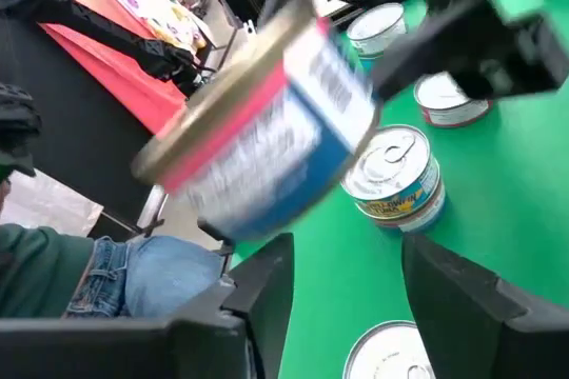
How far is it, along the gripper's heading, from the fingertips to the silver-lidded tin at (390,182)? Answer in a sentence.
Looking down the gripper's axis, the fingertips are behind the silver-lidded tin at (390,182) by 17.8 cm.
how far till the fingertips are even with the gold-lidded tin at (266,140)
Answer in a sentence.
The gold-lidded tin at (266,140) lies ahead of the gripper tips, along the gripper axis, by 1.1 cm.
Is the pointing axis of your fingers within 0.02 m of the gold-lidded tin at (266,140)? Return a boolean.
false
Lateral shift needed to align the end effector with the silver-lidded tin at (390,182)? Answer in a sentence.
Seen from the wrist camera, the silver-lidded tin at (390,182) is offset from the fingertips by 5.3 cm to the right.
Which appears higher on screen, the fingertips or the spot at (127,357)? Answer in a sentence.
The fingertips are higher in the photo.
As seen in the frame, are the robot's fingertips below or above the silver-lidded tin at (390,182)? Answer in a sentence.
In the frame, the robot's fingertips are below the silver-lidded tin at (390,182).
